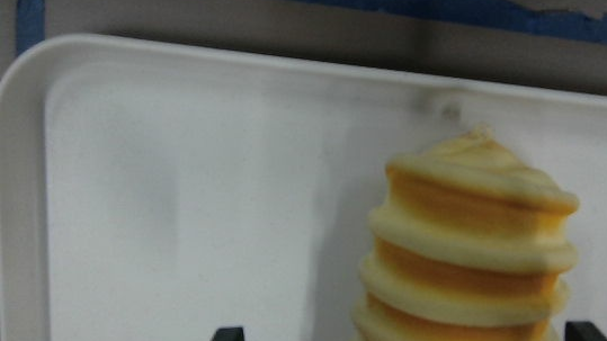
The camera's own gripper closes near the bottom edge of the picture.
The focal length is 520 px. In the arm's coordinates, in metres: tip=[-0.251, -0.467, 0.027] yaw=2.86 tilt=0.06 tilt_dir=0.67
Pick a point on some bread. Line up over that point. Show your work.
Bread: pixel (466, 281)
Where the gripper would land: (401, 335)
Gap right in the picture ≈ 0.017 m
Gap up in the picture ≈ 0.023 m
Picture right, in the arm's axes = (cos(yaw), sin(yaw)) = (cos(2.86), sin(2.86)) = (-0.961, 0.278)
Picture up, in the arm's axes = (-sin(yaw), cos(yaw)) = (-0.278, -0.961)
Move = gap right × picture right + gap up × picture up = 0.017 × (-0.961, 0.278) + 0.023 × (-0.278, -0.961) = (-0.023, -0.017) m
Target = tip + move = (-0.251, -0.467) + (-0.023, -0.017) = (-0.274, -0.484) m
Distance to move = √((-0.023)² + (-0.017)²) = 0.029 m
Lined up to begin with (within 0.02 m)? 0.029 ≥ 0.02, so no
